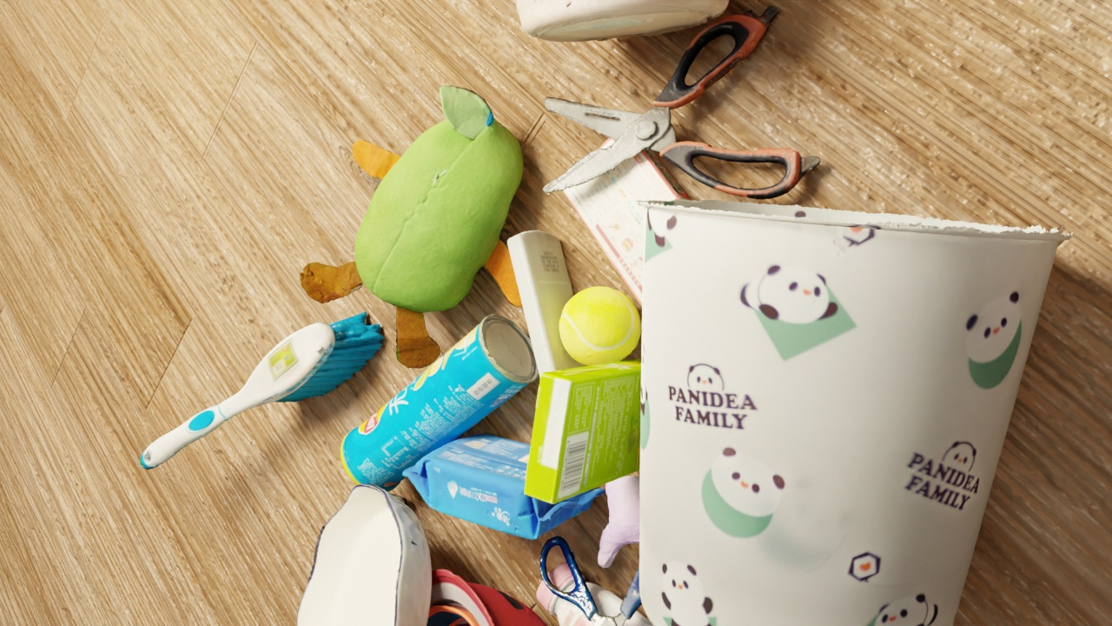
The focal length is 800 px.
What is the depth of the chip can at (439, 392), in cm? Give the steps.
Edges: (348, 475), (525, 334)
Actual size across the line of sight ~ 20.8 cm
Apparent size = sqrt((525 - 348)**2 + (475 - 334)**2) = 226 px
Distance = focal length * actual size / apparent size = 800 * 20.8 / 226 = 73.6 cm
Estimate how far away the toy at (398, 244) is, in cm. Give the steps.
Edges: (440, 88), (438, 356)
Actual size across the line of sight ~ 24.3 cm
Apparent size = sqrt((440 - 438)**2 + (356 - 88)**2) = 268 px
Distance = focal length * actual size / apparent size = 800 * 24.3 / 268 = 72.5 cm
